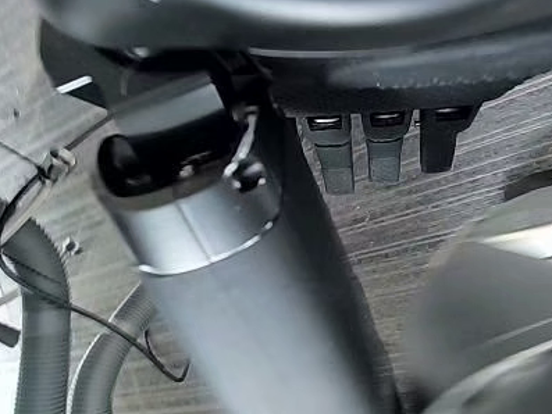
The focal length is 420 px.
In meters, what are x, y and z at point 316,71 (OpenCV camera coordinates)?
(0.006, -0.020, 0.061)

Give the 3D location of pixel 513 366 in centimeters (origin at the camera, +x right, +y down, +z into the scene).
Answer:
(5.8, 3.9, 9.5)

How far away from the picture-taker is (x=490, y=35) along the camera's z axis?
5.1 centimetres

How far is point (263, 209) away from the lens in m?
0.062

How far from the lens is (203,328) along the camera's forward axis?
6.7 centimetres

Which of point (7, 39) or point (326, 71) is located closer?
point (326, 71)

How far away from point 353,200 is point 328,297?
1.920ft

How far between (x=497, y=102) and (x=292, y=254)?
561 millimetres

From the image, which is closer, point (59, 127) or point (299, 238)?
point (299, 238)

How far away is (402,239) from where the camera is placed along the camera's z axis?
61.0 cm

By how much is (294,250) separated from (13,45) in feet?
3.635

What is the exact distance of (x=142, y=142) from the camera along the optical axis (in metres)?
0.064

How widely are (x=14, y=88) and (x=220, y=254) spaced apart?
1.092 m

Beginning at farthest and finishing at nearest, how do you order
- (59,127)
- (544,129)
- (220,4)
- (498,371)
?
(59,127) > (544,129) > (498,371) > (220,4)

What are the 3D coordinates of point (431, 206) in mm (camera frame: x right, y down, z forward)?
(224, -2, 583)

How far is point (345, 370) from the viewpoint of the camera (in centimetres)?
7.5

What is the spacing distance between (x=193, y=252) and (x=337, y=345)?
0.102 ft

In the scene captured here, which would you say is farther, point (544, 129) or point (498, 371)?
point (544, 129)

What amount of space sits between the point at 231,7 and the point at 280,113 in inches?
0.92

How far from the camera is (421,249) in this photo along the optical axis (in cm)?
59.6

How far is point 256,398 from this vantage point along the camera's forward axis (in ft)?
0.240

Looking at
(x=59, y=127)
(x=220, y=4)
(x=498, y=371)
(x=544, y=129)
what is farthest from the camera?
(x=59, y=127)

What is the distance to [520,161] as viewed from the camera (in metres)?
0.517
